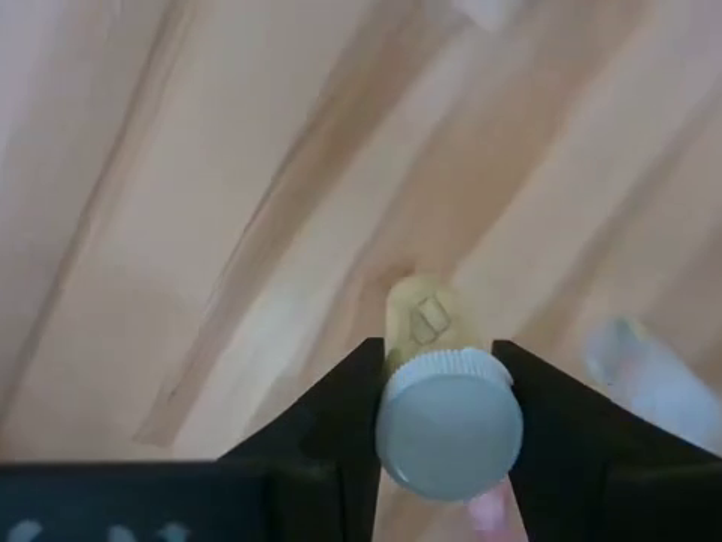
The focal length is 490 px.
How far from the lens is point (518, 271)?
0.701ft

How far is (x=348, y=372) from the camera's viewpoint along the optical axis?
0.087 m

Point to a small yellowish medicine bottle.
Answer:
(426,319)

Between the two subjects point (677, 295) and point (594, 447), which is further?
point (677, 295)

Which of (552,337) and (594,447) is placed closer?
(594,447)

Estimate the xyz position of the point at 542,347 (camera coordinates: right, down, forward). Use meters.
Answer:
(0.089, 0.037, 0.231)

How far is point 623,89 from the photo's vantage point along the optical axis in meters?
0.183

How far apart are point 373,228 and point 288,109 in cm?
5.6

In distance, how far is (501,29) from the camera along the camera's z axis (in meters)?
0.173

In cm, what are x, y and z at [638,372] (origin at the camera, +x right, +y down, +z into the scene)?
(11.5, 4.2, 19.2)

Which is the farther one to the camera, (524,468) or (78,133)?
(78,133)

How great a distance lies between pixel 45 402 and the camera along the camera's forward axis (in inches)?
9.03

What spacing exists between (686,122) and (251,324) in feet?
0.661

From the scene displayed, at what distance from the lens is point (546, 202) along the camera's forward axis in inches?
7.91

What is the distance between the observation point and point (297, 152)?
188 millimetres

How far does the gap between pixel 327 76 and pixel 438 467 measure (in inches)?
5.65

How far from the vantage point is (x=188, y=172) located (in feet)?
0.621

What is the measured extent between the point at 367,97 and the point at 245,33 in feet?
0.153
